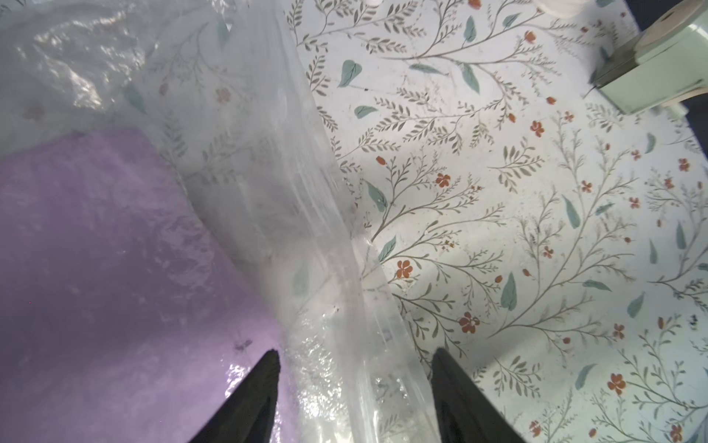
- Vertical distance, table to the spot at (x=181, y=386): 5.0 centimetres
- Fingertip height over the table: 11.5 centimetres
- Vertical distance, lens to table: 21.5 centimetres
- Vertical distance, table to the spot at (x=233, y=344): 4.9 centimetres
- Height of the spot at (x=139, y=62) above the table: 0.0 centimetres
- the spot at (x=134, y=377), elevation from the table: 5.2 centimetres
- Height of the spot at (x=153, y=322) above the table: 5.6 centimetres
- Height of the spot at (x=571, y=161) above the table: 0.0 centimetres
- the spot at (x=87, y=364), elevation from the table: 5.5 centimetres
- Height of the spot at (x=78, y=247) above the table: 6.5 centimetres
